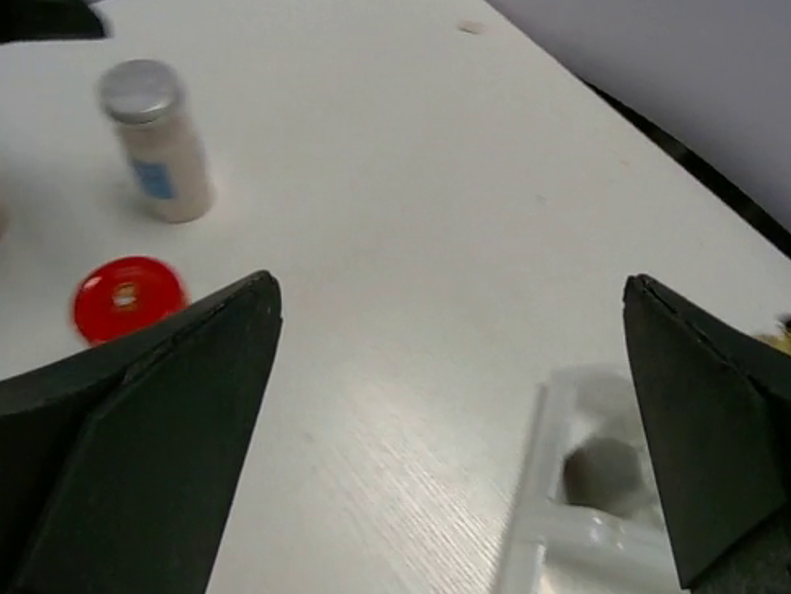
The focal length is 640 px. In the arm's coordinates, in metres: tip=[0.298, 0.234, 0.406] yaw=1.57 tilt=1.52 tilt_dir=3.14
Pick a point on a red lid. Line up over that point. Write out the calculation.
Red lid: pixel (129, 293)
Going straight down, the gripper lands at: (388, 553)
Gap right in the image ≈ -0.181 m
Gap up in the image ≈ 0.121 m
Image right, in the arm's axes = (cos(yaw), sin(yaw)) = (cos(1.57), sin(1.57)) = (0.001, 1.000)
Image up, in the arm's axes = (-sin(yaw), cos(yaw)) = (-1.000, 0.001)
Move = gap right * image right + gap up * image up = -0.181 * (0.001, 1.000) + 0.121 * (-1.000, 0.001) = (-0.121, -0.181) m
Goal = tip + move = (0.298, 0.234) + (-0.121, -0.181) = (0.177, 0.053) m
Length of the move = sqrt((-0.121)^2 + (-0.181)^2) = 0.218 m
Lined up before the move (within 0.02 m)? 0.218 >= 0.02, so no
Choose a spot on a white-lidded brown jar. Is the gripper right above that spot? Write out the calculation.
White-lidded brown jar: pixel (140, 91)
Going straight down, the gripper lands at: (388, 553)
Gap right in the image ≈ -0.218 m
Gap up in the image ≈ 0.280 m
Image right, in the arm's axes = (cos(yaw), sin(yaw)) = (cos(1.57), sin(1.57)) = (0.001, 1.000)
Image up, in the arm's axes = (-sin(yaw), cos(yaw)) = (-1.000, 0.001)
Move = gap right * image right + gap up * image up = -0.218 * (0.001, 1.000) + 0.280 * (-1.000, 0.001) = (-0.280, -0.218) m
Goal = tip + move = (0.298, 0.234) + (-0.280, -0.218) = (0.018, 0.016) m
Length of the move = sqrt((-0.280)^2 + (-0.218)^2) = 0.355 m
Lined up (within 0.02 m)? 0.355 >= 0.02, so no
